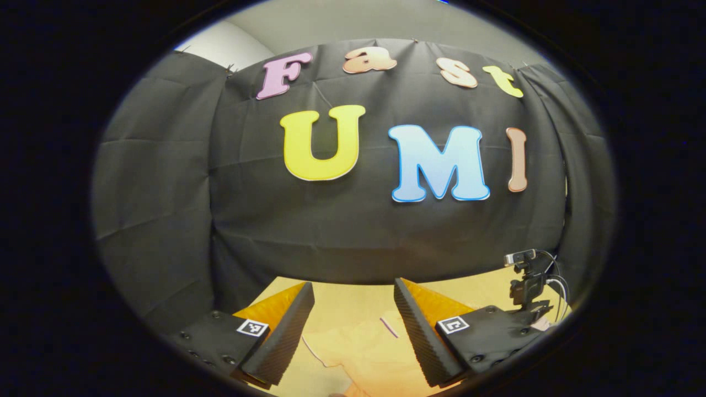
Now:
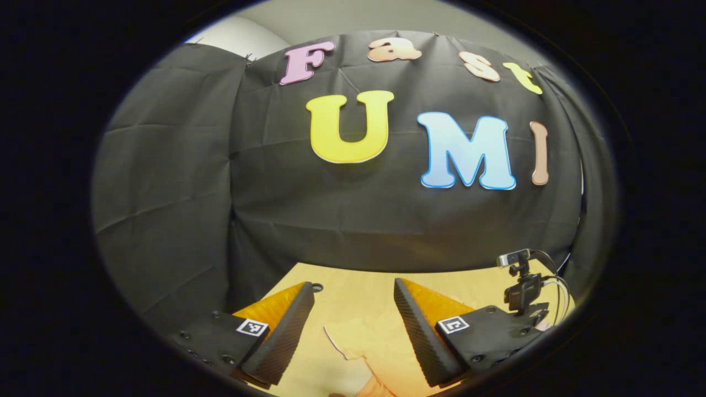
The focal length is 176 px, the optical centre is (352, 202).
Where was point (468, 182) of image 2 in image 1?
[439, 194]
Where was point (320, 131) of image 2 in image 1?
[293, 148]
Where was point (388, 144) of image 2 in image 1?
[358, 160]
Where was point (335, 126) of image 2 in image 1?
[307, 143]
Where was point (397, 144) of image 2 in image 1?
[369, 159]
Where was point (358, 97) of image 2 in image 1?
[330, 112]
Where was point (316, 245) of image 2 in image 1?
[293, 259]
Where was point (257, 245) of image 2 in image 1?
[238, 260]
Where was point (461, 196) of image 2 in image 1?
[433, 209]
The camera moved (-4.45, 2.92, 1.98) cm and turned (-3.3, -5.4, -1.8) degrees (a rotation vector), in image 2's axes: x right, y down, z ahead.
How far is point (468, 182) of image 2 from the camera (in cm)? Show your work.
Same point in image 1: (439, 194)
Lens distortion: too large to triangulate
Depth by eye ≈ 56.2 cm
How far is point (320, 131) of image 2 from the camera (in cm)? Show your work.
Same point in image 1: (293, 148)
Lens distortion: too large to triangulate
Depth by eye ≈ 71.8 cm
